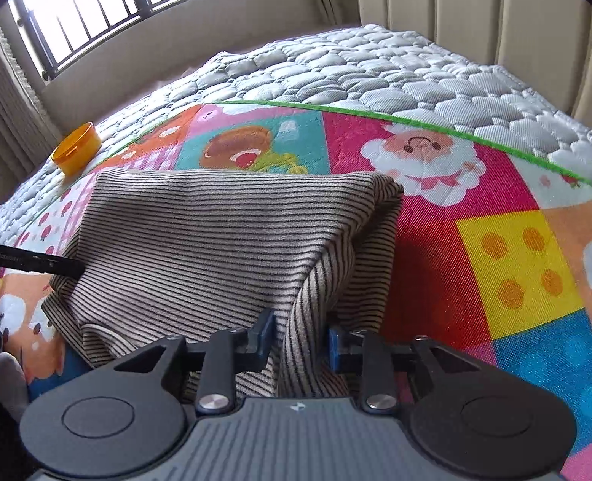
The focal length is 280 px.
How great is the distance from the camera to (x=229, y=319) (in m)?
0.139

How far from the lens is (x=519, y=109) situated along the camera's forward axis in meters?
0.281

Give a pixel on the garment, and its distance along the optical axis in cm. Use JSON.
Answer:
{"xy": [218, 237], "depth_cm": 15.8}

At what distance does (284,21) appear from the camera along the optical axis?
1220 mm

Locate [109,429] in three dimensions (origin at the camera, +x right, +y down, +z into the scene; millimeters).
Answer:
(-38, 37, 38)

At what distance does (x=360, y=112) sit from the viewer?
30.8 centimetres

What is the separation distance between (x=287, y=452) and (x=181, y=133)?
0.418 m

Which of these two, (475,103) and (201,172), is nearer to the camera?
(201,172)

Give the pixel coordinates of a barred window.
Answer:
[85, 24]

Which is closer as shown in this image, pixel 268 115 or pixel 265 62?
pixel 268 115

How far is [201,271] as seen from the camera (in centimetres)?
15.5

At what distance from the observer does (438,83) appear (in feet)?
1.152

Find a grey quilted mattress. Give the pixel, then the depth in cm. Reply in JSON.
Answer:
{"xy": [370, 77], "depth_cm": 38.0}

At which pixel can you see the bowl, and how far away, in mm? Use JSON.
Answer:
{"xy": [76, 147], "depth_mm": 418}

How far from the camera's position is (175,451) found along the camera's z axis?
0.123 feet

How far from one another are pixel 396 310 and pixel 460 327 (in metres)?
0.044

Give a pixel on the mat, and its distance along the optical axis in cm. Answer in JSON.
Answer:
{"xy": [485, 241], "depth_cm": 17.9}

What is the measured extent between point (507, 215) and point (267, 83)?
1.388 ft

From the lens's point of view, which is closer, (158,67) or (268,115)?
(268,115)

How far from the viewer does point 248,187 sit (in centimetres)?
16.1

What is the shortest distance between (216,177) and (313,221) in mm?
75

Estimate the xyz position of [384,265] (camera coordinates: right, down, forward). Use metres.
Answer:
(0.045, 0.013, 0.142)
